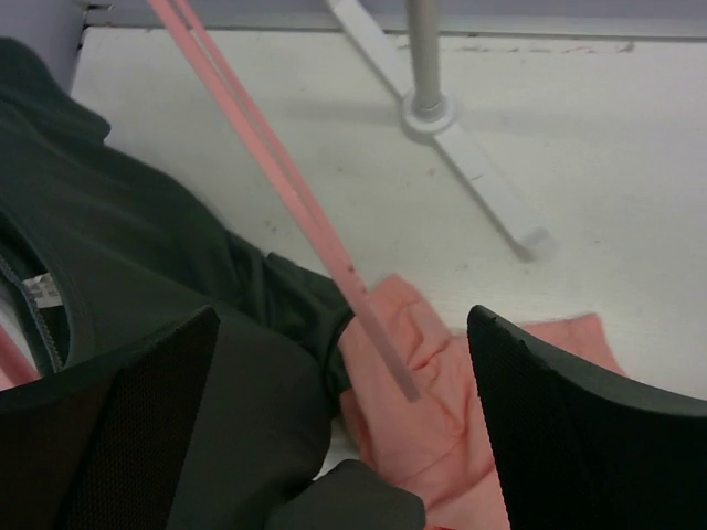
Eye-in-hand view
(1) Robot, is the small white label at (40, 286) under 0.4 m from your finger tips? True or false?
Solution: True
